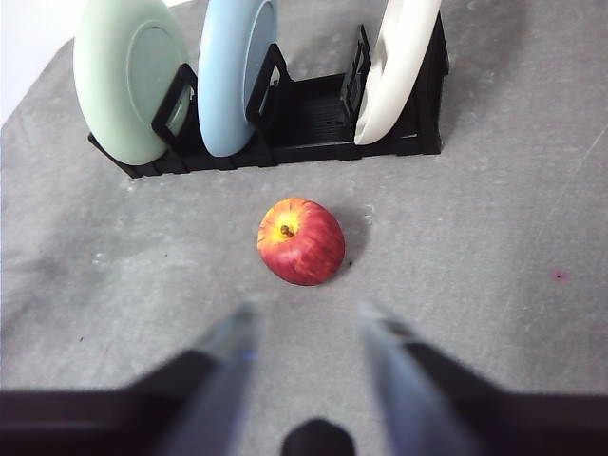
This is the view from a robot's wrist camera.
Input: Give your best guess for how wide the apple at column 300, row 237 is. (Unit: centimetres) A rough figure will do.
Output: ~8 centimetres
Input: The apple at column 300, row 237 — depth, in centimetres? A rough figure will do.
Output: ~33 centimetres
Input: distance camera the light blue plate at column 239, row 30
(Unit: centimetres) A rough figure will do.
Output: ~35 centimetres
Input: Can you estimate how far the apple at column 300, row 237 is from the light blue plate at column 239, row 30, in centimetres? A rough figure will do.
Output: ~18 centimetres
